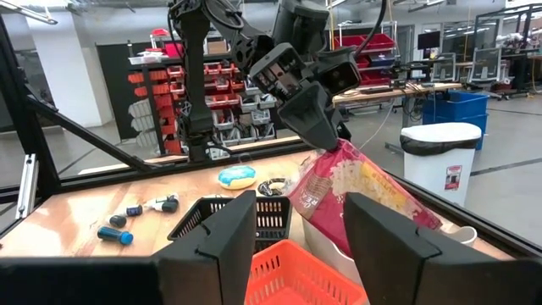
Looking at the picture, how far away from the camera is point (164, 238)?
0.428m

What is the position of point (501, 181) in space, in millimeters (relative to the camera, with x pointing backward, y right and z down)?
(-2111, 1774, 208)

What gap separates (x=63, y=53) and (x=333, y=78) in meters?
5.201

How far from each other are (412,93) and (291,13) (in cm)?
243.2

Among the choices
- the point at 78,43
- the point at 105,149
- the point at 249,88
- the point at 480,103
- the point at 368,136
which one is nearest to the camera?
the point at 105,149

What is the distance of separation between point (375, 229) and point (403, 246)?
0.013 meters

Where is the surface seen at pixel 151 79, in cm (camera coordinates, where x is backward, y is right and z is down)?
(-235.9, -105.2, -65.2)

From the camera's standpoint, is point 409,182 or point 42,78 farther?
point 42,78

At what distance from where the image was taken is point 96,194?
62.4 centimetres

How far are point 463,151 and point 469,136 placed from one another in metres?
0.093

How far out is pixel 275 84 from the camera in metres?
0.314

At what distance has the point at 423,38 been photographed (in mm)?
4363

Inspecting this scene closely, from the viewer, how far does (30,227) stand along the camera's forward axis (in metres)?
0.502

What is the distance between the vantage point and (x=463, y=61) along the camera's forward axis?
449.2 centimetres

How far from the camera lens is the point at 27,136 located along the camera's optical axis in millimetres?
593

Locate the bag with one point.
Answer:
(360, 191)

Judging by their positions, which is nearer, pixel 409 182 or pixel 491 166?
pixel 409 182

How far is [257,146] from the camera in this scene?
2.631 feet
